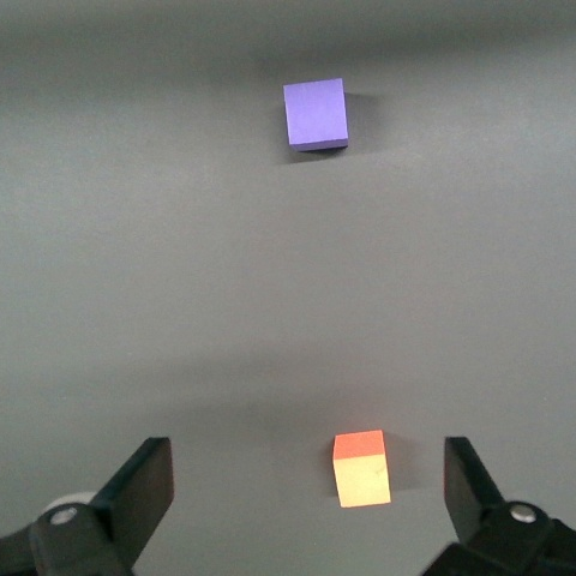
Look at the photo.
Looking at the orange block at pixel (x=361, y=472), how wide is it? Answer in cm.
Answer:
about 6.3 cm
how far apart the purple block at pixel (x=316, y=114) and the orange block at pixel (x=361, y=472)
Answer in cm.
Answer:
about 40.3 cm
